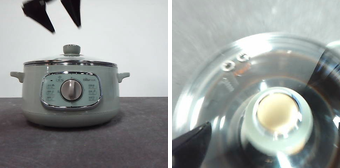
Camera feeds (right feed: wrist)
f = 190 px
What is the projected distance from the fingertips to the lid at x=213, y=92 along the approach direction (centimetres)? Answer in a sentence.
Along where the gripper points, the separation between its tips and the lid at x=213, y=92 is 12.3cm.
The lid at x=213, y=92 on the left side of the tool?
yes
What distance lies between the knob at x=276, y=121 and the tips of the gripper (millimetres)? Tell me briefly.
The knob at x=276, y=121 sits 41mm from the gripper's fingertips.
